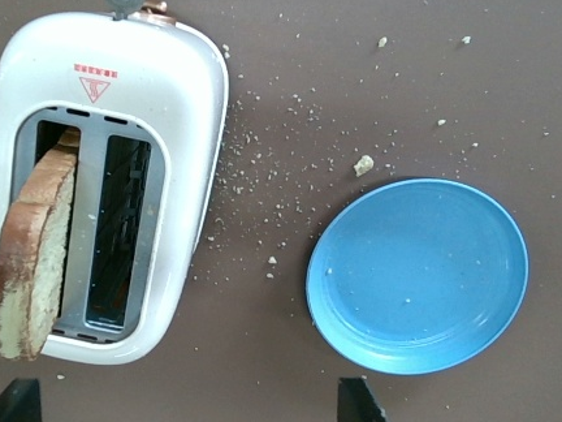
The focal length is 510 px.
Which is the far one, the blue plate or the white toaster?
blue plate
How wide does the blue plate measure? Measure in mm.
196
Estimate, in the real 3D scene, the distance from the blue plate at (416, 274) to the white toaster at (180, 113). Measure in mm.
306
